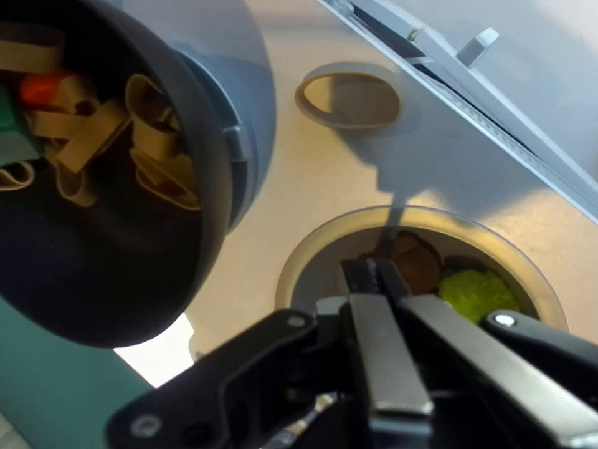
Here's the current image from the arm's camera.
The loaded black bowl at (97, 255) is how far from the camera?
That's 26 cm.

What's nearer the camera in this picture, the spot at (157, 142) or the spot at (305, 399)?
Looks like the spot at (305, 399).

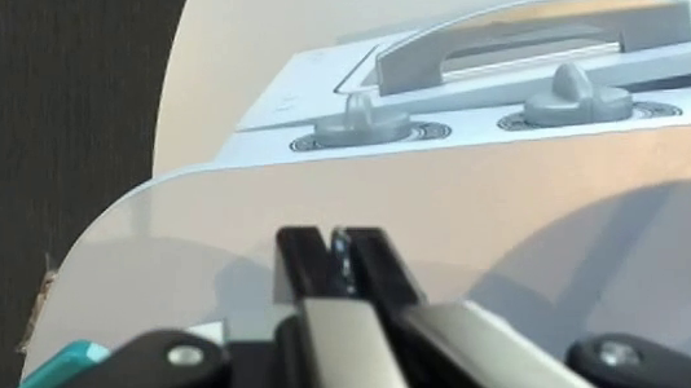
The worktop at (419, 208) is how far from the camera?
That's 31 cm.

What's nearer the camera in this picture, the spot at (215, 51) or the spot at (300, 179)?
Looks like the spot at (300, 179).

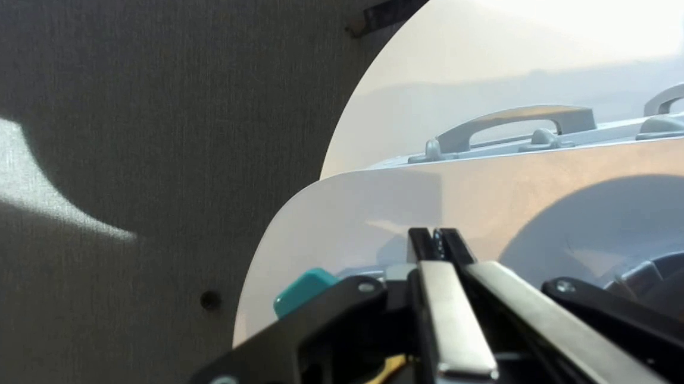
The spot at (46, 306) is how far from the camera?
That's 163 cm.

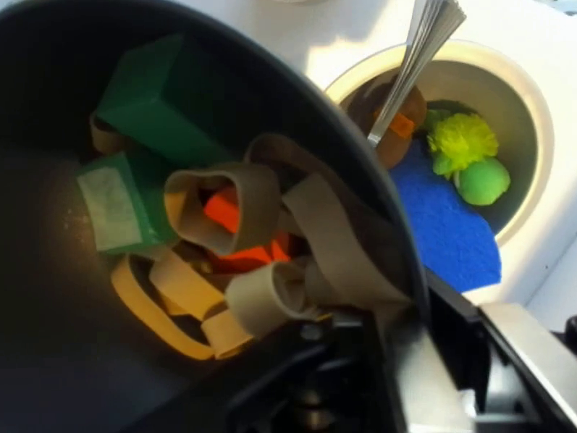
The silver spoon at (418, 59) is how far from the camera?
That's 28 cm.

